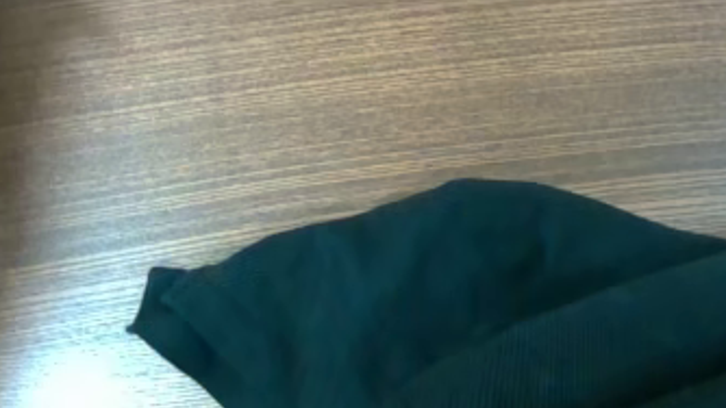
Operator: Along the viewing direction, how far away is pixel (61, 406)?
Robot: 0.298 meters
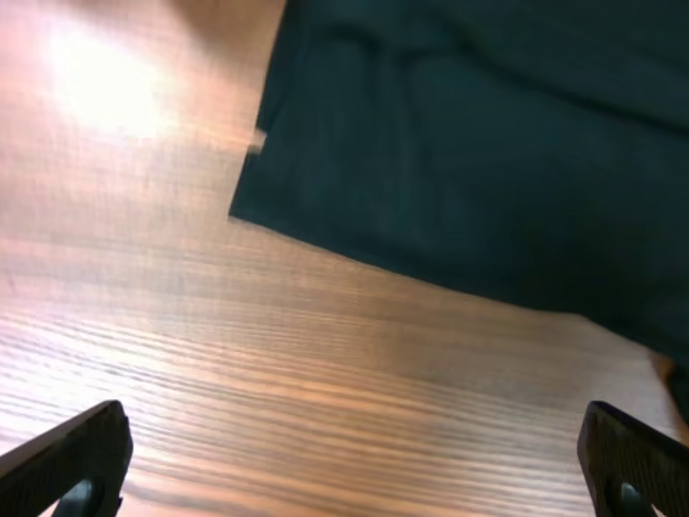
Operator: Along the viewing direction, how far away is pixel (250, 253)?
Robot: 0.288 meters
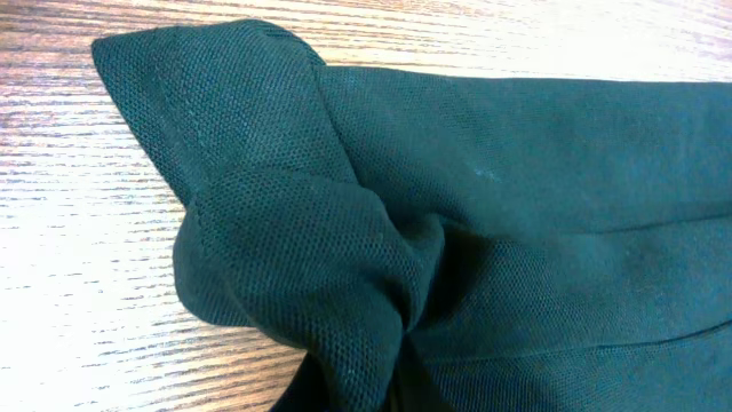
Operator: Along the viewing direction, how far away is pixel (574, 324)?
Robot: 0.124 meters
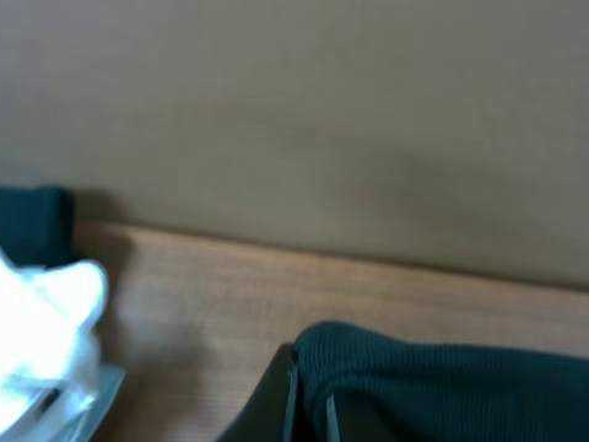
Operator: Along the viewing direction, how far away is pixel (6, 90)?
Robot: 0.222 meters
